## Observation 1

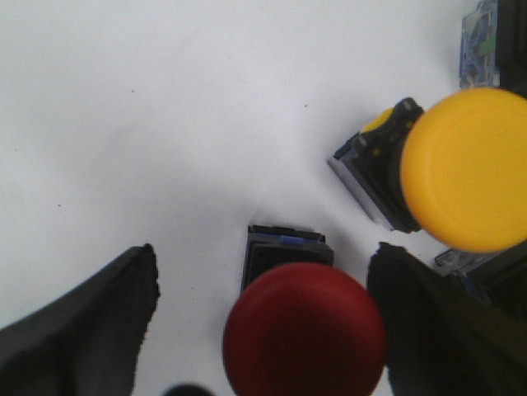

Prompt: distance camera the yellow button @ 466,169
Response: 9.3 centimeters.

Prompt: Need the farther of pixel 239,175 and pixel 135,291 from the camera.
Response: Pixel 239,175.

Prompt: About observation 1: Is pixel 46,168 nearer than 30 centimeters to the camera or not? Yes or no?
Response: Yes.

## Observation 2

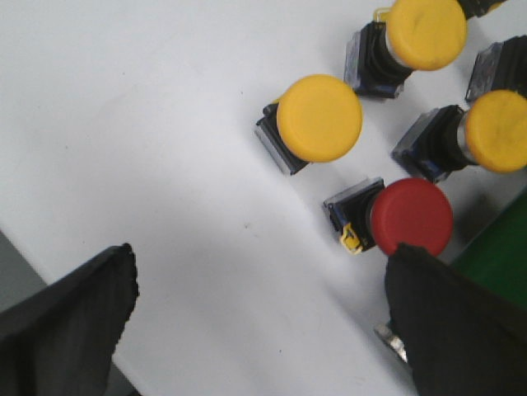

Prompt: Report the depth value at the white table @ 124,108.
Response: 23.7 centimeters.

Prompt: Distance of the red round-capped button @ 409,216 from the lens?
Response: 18.0 centimeters.

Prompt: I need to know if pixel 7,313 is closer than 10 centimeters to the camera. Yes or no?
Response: Yes.

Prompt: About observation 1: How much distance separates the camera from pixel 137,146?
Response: 16.2 centimeters.

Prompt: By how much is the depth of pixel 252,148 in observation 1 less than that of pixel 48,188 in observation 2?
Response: 6.4 centimeters.

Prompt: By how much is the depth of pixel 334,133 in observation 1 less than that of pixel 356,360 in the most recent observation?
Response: 8.3 centimeters.

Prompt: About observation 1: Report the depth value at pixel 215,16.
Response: 16.3 centimeters.

